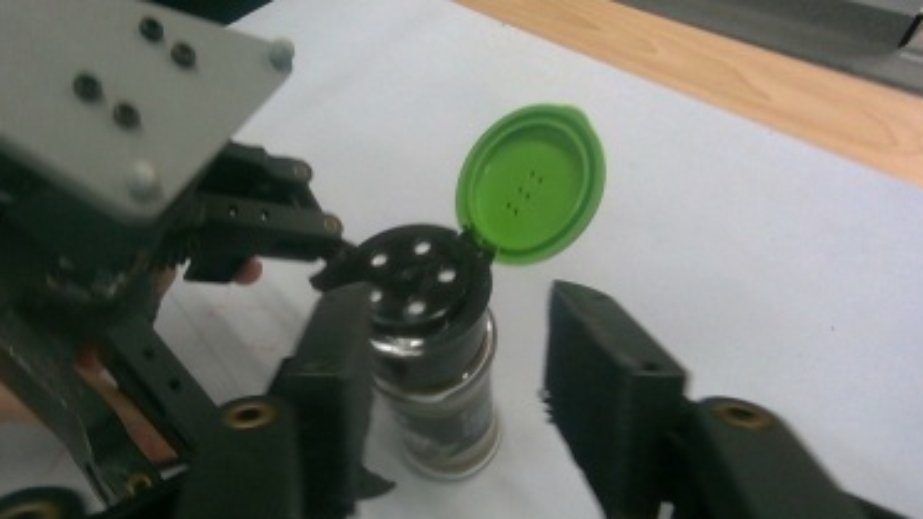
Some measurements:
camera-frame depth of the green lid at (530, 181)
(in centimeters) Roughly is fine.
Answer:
14 cm
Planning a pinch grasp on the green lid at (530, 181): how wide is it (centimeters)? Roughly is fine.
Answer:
4 cm
